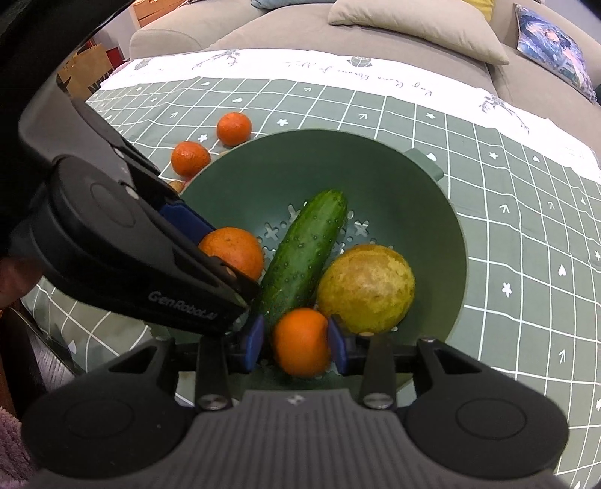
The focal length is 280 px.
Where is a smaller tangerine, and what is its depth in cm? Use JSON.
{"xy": [301, 340], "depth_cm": 13.9}
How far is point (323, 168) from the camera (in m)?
0.22
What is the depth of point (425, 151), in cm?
29.4
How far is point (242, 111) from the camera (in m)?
0.35
